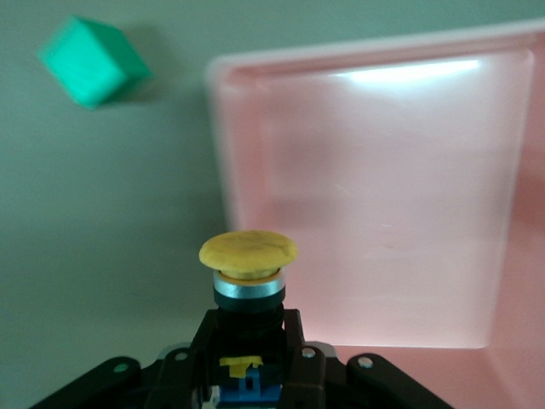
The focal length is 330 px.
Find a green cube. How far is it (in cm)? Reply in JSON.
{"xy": [89, 55], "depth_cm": 25.4}
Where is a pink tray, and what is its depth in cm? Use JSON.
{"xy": [392, 153], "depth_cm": 29.9}
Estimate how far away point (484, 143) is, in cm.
28.4
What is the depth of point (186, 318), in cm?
40.8
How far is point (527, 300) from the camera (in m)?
0.288
